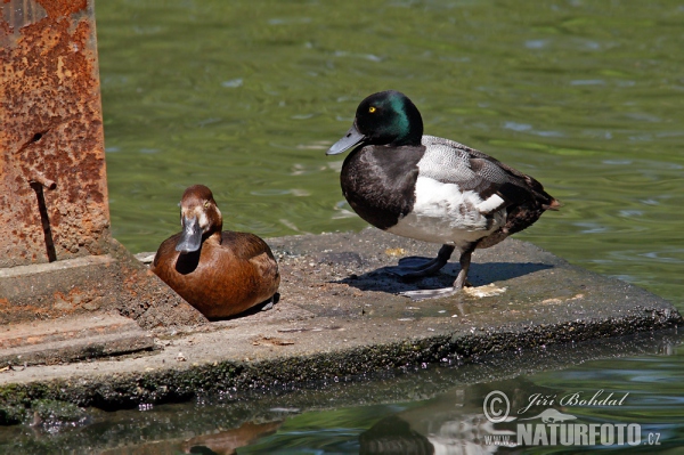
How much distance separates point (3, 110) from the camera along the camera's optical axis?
9.51m

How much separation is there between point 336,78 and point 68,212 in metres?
14.2

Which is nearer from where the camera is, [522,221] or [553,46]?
[522,221]

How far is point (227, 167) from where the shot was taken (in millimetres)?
18875

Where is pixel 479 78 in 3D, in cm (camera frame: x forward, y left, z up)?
(2378, -149, 162)

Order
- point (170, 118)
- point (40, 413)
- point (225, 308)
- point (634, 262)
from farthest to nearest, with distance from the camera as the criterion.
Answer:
point (170, 118), point (634, 262), point (225, 308), point (40, 413)

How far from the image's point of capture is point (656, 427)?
9.19 meters

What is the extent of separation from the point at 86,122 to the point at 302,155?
31.7ft

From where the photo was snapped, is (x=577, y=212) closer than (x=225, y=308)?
No

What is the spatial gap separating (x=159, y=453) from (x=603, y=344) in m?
3.13

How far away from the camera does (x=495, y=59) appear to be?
24875 millimetres

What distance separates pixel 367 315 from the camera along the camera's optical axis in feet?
36.7

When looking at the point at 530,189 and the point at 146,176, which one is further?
the point at 146,176

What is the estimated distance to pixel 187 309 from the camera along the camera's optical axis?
34.9ft

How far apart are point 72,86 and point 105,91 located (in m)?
13.6

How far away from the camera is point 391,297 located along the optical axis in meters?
11.8

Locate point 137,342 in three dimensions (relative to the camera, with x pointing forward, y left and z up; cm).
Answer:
(981, 92, -52)

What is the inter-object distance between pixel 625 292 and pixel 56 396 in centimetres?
382

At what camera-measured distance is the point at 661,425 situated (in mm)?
9203

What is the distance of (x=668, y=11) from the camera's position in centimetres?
2784

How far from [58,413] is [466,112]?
12777 millimetres

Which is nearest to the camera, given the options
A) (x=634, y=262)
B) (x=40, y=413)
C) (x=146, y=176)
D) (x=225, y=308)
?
(x=40, y=413)

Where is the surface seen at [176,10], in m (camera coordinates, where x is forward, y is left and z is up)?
(29.03, 2.20, 2.87)
